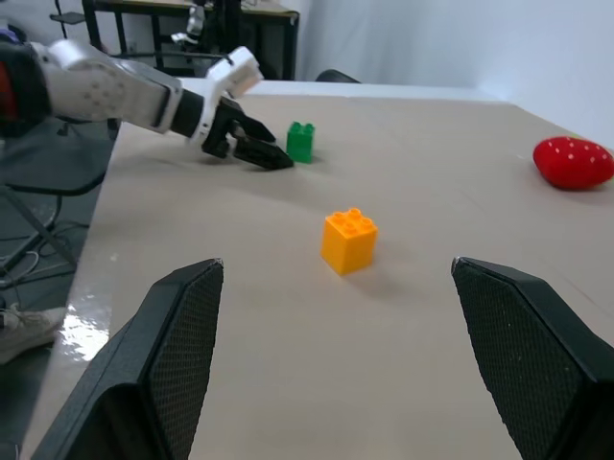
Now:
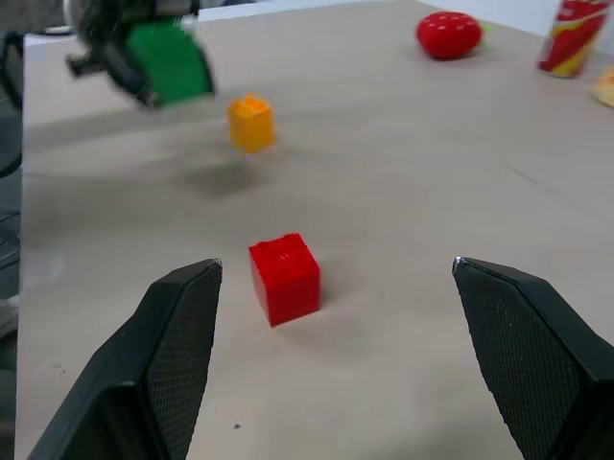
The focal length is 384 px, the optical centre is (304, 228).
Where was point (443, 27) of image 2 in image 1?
[572, 156]
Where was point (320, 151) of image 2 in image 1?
[424, 293]
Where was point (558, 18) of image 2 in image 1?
out of view
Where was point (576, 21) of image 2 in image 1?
out of view
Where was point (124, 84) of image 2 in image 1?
moved
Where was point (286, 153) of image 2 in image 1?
[382, 287]
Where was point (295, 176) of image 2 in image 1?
[392, 326]
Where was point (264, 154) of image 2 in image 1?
[356, 282]
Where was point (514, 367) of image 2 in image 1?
on the gripper
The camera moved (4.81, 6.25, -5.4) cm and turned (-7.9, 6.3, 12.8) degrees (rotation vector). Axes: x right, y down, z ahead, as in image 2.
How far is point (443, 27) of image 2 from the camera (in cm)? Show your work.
In image 1: (572, 156)
Lens distortion: small
Without the rotation = (572, 156) rotated by (7.9, -6.3, -12.8) degrees = (497, 54)
Disparity in x = 497 - 443 = 54 px
Pixels from centre = 497 - 304 = 193 px
Depth = (focal length · move right - pixels from centre · move ahead) / disparity = (384 · 4.81 - 193 · (-5.4)) / 54 = (1847.04 - (-1042.2)) / 54 = 2889.24 / 54 = 53.5 cm
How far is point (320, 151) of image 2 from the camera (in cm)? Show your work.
In image 1: (424, 293)
Lens distortion: small
Without the rotation = (424, 293) rotated by (7.9, -6.3, -12.8) degrees = (384, 216)
Disparity in y = 216 - 151 = 65 px
Pixels from centre = 216 - 228 = -12 px
Depth = (focal length · move down - pixels from centre · move ahead) / disparity = (384 · 6.25 - (-12) · (-5.4)) / 65 = (2400 - 64.8) / 65 = 2335.2 / 65 = 35.9 cm
